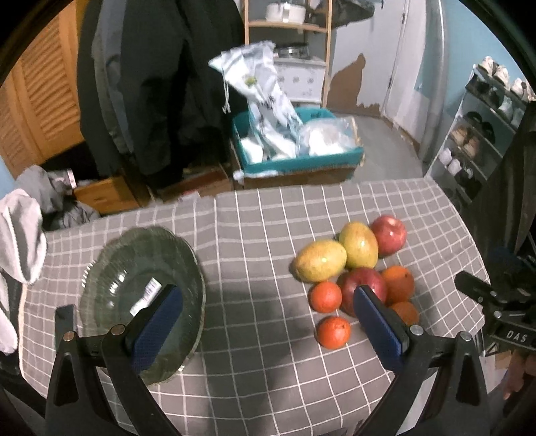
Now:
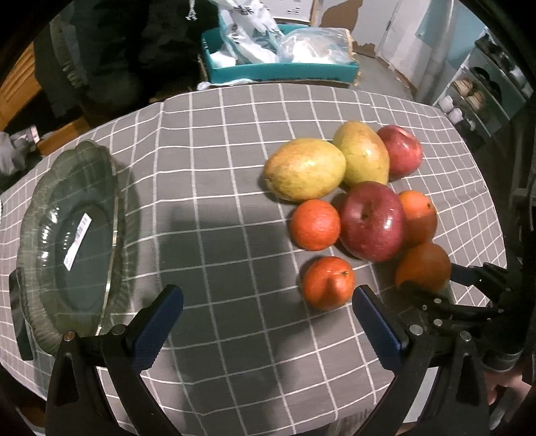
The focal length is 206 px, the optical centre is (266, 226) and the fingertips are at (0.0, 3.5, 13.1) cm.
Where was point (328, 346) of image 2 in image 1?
[334, 373]
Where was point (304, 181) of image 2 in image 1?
[319, 272]
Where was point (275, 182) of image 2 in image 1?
[301, 271]
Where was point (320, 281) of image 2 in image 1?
[328, 330]
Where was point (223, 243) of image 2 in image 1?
[267, 308]
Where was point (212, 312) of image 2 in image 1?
[261, 351]
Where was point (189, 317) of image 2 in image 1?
[245, 354]
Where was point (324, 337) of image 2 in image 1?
[331, 367]
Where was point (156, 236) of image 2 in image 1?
[223, 304]
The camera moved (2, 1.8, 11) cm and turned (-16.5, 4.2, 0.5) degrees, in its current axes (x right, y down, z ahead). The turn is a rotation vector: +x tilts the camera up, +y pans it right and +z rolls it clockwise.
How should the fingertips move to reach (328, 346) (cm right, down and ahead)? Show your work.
In image 1: (334, 373)
Lens distortion: too large to triangulate
Estimated depth ~ 15.9 cm
Right of the camera ~ 5.6 cm
Down from the camera ~ 11.0 cm
Offset = (right, down, depth) - fingertips = (5.6, 11.0, 15.9) - (0.0, 3.5, 13.1) = (5.6, 7.5, 2.8) cm
Is that point where the fingertips would close? no
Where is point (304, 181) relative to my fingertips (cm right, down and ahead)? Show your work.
In image 1: (319, 272)
Lens distortion: too large to triangulate
Estimated depth ~ 16.2 cm
Right of the camera = (x - centre x) * depth / focal length = (304 - 266) * 16.2 / 206 = 3.0 cm
Down from the camera = (y - centre y) * depth / focal length = (181 - 226) * 16.2 / 206 = -3.5 cm
Offset = (right, down, depth) - fingertips = (3.0, -3.5, 16.2) - (0.0, 3.5, 13.1) = (3.0, -7.0, 3.1) cm
Is that point where the fingertips would close? no
